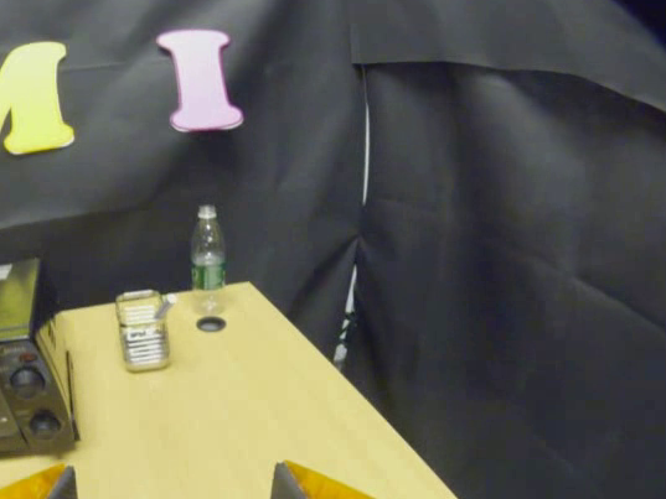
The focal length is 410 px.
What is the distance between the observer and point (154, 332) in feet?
1.738

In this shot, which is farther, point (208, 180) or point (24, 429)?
point (208, 180)

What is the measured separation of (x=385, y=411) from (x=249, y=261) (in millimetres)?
666

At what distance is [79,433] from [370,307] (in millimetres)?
951

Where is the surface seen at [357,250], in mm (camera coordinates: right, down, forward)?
(78, 2, 1244)

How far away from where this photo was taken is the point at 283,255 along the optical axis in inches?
42.48

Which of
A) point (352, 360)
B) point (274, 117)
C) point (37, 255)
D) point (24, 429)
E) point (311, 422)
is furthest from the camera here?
point (352, 360)

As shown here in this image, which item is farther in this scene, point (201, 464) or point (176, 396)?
point (176, 396)

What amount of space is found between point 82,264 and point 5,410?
1.815 ft

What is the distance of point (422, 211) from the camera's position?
104.0 cm

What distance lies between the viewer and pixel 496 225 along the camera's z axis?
874 mm

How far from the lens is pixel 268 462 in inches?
15.01

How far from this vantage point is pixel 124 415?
1.329 feet

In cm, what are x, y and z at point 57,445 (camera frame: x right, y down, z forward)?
(-29.1, 24.8, 31.3)

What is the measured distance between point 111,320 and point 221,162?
499 millimetres

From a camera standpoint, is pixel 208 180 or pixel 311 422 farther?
pixel 208 180

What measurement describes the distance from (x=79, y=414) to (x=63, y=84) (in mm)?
758

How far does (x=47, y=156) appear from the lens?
663mm

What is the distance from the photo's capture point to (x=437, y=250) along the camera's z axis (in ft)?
3.324

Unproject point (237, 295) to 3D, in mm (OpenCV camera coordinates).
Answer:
(-192, 105, 783)

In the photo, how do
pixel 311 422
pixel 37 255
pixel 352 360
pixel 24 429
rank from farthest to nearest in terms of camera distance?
pixel 352 360
pixel 37 255
pixel 311 422
pixel 24 429

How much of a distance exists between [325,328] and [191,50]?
0.988 m

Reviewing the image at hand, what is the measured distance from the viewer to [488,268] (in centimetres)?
89.7
